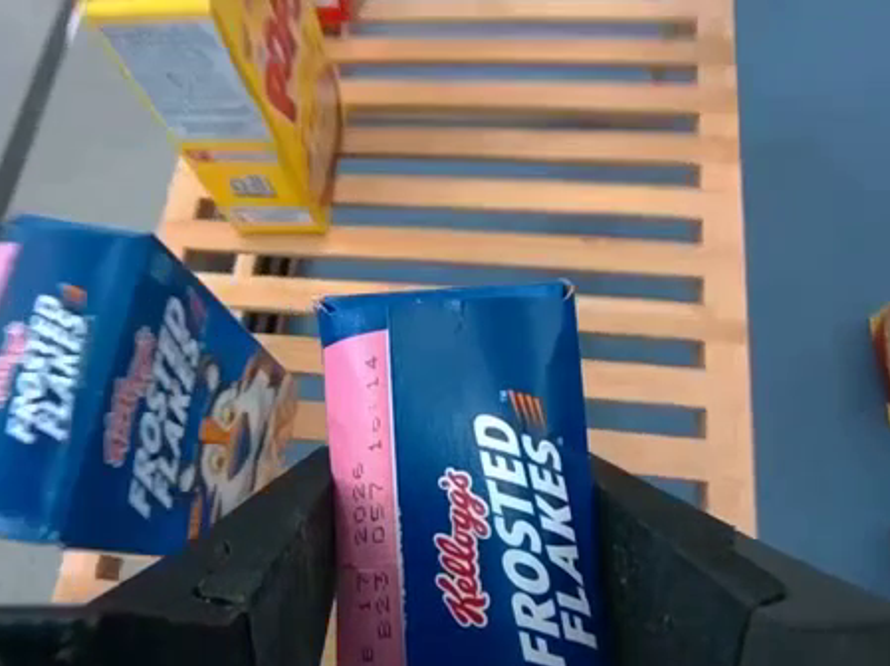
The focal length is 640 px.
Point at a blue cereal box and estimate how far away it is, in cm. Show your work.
Location: (104, 425)
Edge pixels: (78, 546), (128, 233)
Size in the image = sqrt((128 - 78)**2 + (546 - 233)**2) = 317 px
True size ~ 7.0 cm
Distance = focal length * true size / size in the image = 640 * 7.0 / 317 = 14.1 cm
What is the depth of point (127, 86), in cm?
172.9
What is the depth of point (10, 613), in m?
0.04
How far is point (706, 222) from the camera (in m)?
0.26
